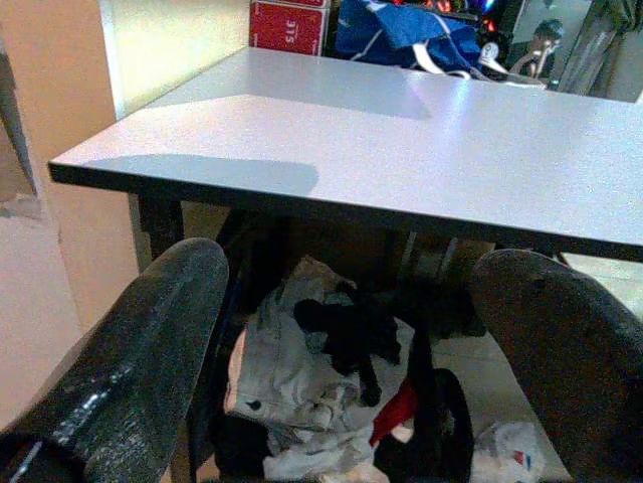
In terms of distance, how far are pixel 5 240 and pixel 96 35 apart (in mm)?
271

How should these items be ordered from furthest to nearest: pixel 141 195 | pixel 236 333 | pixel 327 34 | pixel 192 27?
pixel 327 34, pixel 236 333, pixel 192 27, pixel 141 195

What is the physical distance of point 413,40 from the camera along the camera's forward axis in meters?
0.89

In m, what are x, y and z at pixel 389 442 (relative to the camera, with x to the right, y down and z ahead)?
(0.111, 0.335, 0.663)

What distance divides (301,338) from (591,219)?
19.79 inches

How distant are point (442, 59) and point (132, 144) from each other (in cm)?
81.6

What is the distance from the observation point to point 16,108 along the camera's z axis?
14.11 inches

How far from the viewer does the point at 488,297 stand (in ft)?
0.32

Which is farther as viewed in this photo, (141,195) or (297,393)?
(297,393)

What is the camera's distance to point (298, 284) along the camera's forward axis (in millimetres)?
832

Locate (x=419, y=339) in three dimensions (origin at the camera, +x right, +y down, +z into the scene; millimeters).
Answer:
(199, 207, 823)

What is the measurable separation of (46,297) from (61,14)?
12.90 inches

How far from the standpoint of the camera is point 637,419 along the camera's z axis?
58mm

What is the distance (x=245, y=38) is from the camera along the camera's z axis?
0.82 m

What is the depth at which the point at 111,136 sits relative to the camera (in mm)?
333

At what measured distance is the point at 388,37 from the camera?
2.907 feet

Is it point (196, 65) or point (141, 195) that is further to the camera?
point (196, 65)

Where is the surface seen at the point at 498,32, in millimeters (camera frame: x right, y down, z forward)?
(481, -555, 1094)

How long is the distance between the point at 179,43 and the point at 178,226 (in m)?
0.31

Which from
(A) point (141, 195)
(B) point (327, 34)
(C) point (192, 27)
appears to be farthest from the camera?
(B) point (327, 34)

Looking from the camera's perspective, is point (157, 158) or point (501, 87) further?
point (501, 87)

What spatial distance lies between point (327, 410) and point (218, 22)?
654 millimetres

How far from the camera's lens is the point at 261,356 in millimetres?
680
